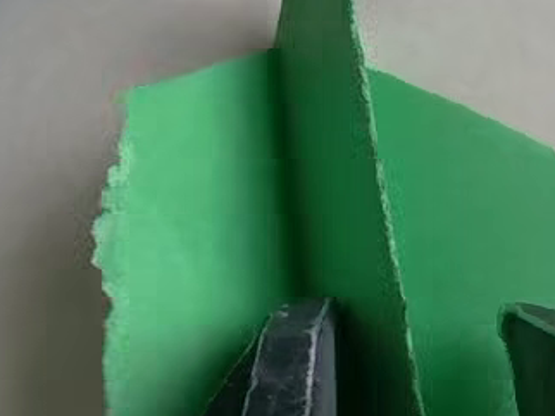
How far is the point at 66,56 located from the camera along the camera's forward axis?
189 millimetres

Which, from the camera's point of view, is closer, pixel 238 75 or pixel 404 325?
pixel 404 325

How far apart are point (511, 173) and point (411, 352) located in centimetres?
7.1

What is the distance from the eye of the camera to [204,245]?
0.107m

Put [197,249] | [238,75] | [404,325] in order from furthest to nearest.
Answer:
[238,75]
[197,249]
[404,325]

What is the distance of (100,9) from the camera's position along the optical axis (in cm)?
19.9

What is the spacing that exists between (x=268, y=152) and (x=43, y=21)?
4.27 inches

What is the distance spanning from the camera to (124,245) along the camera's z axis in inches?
4.31

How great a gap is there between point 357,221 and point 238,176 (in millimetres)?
28

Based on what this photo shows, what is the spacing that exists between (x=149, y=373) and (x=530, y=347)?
0.166 ft

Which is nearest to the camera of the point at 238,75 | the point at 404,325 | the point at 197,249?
the point at 404,325

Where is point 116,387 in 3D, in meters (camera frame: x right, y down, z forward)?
(-0.021, 0.024, 0.092)

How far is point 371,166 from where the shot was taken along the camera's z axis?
93 mm

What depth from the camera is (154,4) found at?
0.197m

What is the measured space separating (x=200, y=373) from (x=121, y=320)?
0.017m

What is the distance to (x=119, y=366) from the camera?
0.095m

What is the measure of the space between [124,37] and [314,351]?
138 mm

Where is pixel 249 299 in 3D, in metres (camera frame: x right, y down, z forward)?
(-0.004, 0.014, 0.101)

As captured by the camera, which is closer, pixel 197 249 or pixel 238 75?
pixel 197 249

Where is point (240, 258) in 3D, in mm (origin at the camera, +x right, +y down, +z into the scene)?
(-5, 8, 106)

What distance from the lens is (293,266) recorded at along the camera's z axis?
0.349 feet

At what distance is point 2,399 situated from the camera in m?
0.127
